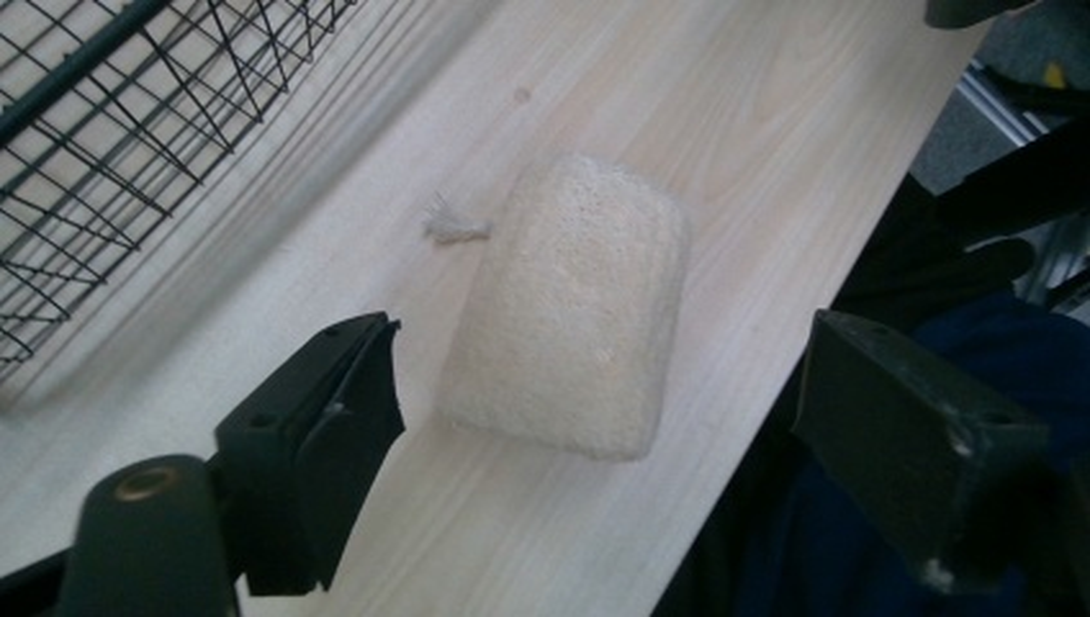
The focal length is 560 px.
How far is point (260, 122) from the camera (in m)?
0.17
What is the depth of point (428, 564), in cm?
18.6
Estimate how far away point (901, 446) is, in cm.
7.2
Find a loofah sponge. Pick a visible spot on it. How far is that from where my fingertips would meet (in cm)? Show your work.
Where the fingertips would meet: pixel (592, 345), depth ≈ 11.4 cm
Loofah sponge: pixel (553, 371), depth ≈ 13.8 cm
Ahead = object depth - fingertip depth = 13.8 - 11.4 = 2.4 cm
Right of the fingertips ≈ -0.7 cm
Down from the fingertips ≈ 0.8 cm
Straight-line distance = sqrt(ahead^2 + right^2 + down^2) = sqrt(2.4^2 + (-0.7)^2 + 0.8^2) = 2.6 cm
